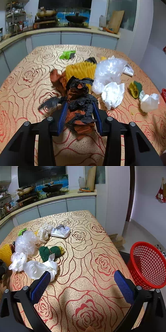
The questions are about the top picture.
> State how much farther from the camera the table at (x=15, y=97) is than the yellow ribbed sheet at (x=80, y=70).
About 2.1cm
> distance from the yellow ribbed sheet at (x=80, y=70) to the dark strip at (x=50, y=102)?
About 7.6cm
> Who's closer to the camera, the dark strip at (x=50, y=102) or the surface at (x=84, y=35)?
The dark strip at (x=50, y=102)
> How far from the camera would you say the surface at (x=32, y=30) is?
About 60.7cm
> Is the surface at (x=83, y=41) more than 46cm from where the picture was taken?
Yes
> Estimate the distance from the camera to the surface at (x=143, y=98).
About 16.2cm
